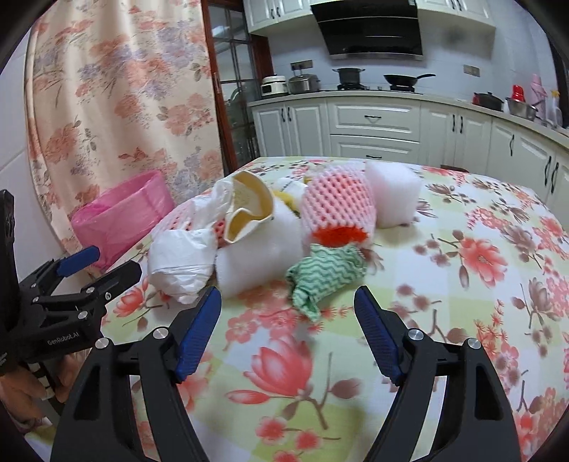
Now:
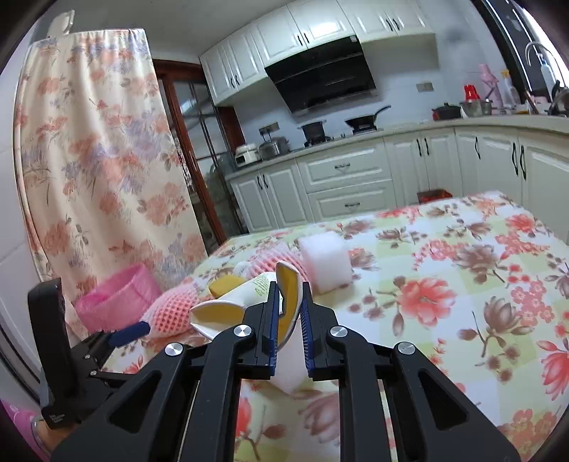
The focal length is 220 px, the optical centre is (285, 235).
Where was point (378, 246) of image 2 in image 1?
[430, 196]
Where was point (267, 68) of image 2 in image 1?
[313, 6]
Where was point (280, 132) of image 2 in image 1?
[313, 70]
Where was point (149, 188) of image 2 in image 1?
[174, 95]
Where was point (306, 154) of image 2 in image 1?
[338, 95]
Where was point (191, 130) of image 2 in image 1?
[219, 54]
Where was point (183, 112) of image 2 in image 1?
[214, 35]
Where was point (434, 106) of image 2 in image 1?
[477, 91]
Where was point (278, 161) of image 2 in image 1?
[306, 97]
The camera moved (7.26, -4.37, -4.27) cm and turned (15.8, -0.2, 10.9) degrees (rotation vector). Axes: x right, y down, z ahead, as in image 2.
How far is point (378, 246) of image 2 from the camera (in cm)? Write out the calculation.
In image 1: (430, 196)
Lens distortion: too large to triangulate
Depth ≈ 35.5 cm
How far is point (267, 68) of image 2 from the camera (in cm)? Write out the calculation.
In image 1: (313, 6)
Lens distortion: too large to triangulate
Depth ≈ 161.6 cm
